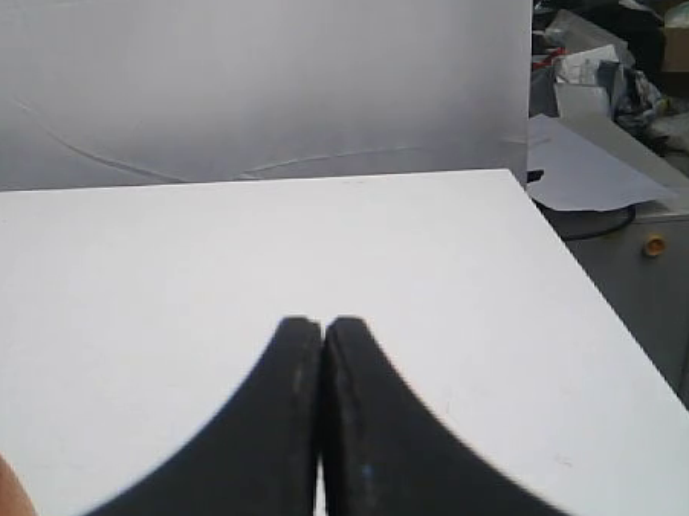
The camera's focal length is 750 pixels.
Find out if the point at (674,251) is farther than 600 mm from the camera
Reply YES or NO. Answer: YES
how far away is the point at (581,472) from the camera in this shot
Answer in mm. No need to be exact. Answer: 392 mm
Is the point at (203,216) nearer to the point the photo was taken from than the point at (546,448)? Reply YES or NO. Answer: NO
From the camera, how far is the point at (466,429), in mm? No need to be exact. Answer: 418 mm
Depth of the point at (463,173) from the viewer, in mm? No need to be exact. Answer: 725 mm
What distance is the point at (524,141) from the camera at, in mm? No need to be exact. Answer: 819 mm
